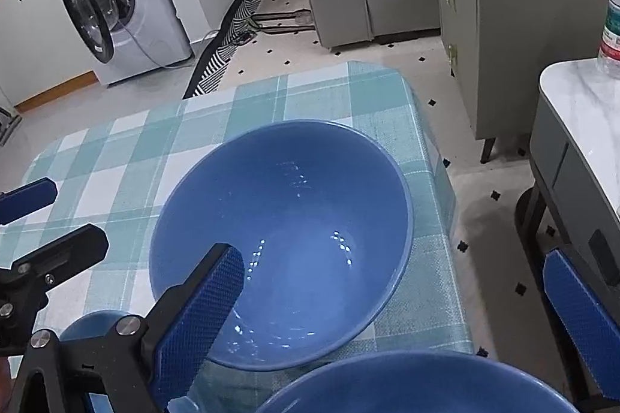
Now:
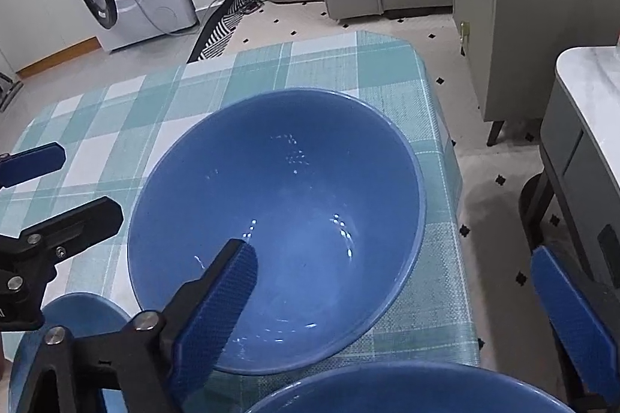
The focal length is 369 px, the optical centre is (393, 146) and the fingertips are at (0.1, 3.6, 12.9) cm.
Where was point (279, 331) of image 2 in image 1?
[288, 337]
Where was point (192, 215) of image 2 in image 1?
[205, 238]
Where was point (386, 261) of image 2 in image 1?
[380, 268]
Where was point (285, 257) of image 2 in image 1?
[291, 271]
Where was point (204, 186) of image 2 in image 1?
[212, 211]
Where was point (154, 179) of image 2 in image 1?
[168, 208]
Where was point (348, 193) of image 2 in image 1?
[345, 212]
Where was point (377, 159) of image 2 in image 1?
[370, 181]
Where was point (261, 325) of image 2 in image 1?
[272, 333]
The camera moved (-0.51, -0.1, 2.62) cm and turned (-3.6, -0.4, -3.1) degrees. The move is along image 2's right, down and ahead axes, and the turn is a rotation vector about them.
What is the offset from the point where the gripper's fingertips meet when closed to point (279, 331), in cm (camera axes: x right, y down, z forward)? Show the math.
In image 1: (288, 337)
Lens distortion: too large to triangulate
Depth ≈ 19.0 cm
Right of the camera ≈ -6.8 cm
Down from the camera ≈ 10.9 cm
From the fingertips = (right, down, depth) - fingertips = (-6.8, 10.9, 19.0) - (0.1, 3.6, 12.9) = (-6.9, 7.3, 6.1) cm
Is that point where the fingertips would close? no
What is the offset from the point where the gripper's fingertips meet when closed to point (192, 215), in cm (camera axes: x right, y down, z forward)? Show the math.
In image 1: (205, 238)
Lens distortion: large, but it mostly cancels out here
With the camera's turn undone = (205, 238) rotated by (3.6, 0.4, 3.1) degrees = (207, 203)
Parallax in x = 207 - 192 = 15 px
Pixels from centre = 207 - 393 = -186 px
Depth = (focal length * move right - pixels from centre * move ahead) / parallax = (369 * (-0.51) - (-186) * 2.62) / 15 = (-188.19 - (-487.32)) / 15 = 299.13 / 15 = 19.9 cm
Right of the camera ≈ -12.4 cm
Down from the camera ≈ 4.2 cm
From the fingertips = (right, down, depth) - fingertips = (-12.4, 4.2, 19.9) - (0.1, 3.6, 12.9) = (-12.5, 0.6, 7.0) cm
Is that point where the fingertips would close? no
